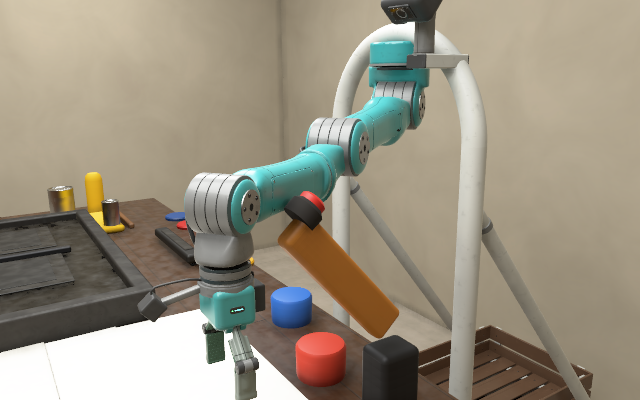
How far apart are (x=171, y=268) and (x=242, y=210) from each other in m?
1.108

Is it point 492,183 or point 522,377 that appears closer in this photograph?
point 522,377

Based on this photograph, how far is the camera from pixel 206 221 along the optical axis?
61.6 cm

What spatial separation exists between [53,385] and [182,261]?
0.714m

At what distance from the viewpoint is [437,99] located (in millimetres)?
2698

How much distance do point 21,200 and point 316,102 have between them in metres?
1.958

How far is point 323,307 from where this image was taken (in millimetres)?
3134

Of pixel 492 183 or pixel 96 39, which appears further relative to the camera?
pixel 96 39

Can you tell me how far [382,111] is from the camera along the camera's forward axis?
3.808 feet

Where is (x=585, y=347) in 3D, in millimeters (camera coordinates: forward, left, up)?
(2181, -1090, -605)

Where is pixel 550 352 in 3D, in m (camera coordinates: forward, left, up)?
(1.512, -0.656, -0.434)

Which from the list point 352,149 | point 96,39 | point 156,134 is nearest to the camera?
point 352,149

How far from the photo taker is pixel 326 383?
1.008 metres

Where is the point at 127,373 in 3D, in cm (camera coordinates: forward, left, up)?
(104.0, 37.7, -33.9)

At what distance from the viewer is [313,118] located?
371.7 cm

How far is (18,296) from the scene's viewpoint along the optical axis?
4.267 feet

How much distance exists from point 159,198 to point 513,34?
8.183ft

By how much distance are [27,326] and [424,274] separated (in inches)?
85.91

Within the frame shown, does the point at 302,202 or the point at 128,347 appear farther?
the point at 128,347

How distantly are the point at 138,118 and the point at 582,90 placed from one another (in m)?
2.646

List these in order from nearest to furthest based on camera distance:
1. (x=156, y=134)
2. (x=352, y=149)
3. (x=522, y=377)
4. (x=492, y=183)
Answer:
1. (x=352, y=149)
2. (x=522, y=377)
3. (x=492, y=183)
4. (x=156, y=134)

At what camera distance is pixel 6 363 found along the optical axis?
108.1 centimetres

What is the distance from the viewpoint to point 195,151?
3754 millimetres
